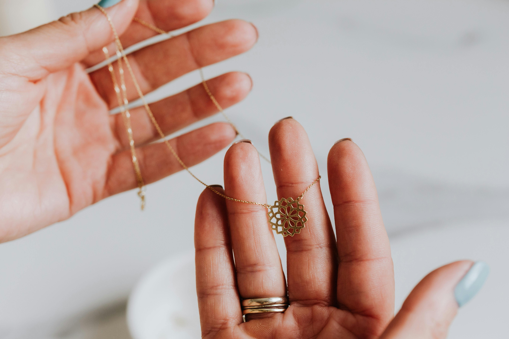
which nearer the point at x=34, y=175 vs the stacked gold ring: the stacked gold ring
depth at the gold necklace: 24.2 cm
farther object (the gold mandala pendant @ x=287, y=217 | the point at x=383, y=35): the point at x=383, y=35
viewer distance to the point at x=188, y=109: 29.8 cm
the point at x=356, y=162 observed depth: 22.6 cm
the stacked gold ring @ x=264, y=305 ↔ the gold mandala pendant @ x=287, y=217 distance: 3.6 cm
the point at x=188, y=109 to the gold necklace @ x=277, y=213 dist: 8.5 cm
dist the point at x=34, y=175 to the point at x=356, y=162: 14.6 cm
